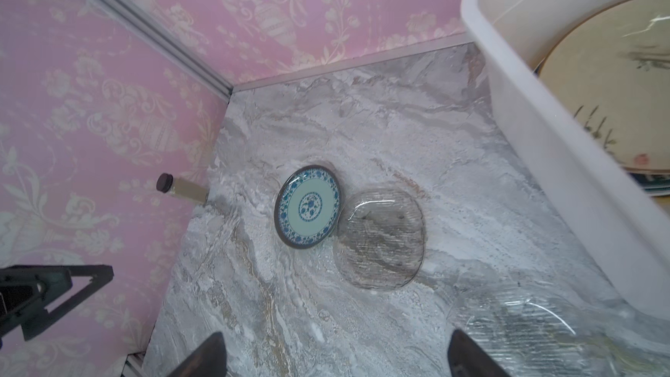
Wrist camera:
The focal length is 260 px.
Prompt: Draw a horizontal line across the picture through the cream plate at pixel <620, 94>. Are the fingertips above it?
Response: No.

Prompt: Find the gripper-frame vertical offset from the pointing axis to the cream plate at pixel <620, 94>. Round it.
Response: For the arm to point straight at the cream plate at pixel <620, 94>, its up/down shift in gripper coordinates is 6 cm up.

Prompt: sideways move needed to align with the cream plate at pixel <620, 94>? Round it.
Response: With respect to the gripper tips, the lateral displacement of the cream plate at pixel <620, 94> is 30 cm to the right.

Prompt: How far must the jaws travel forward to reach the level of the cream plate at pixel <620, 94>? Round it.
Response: The axial distance from the jaws to the cream plate at pixel <620, 94> is 22 cm.

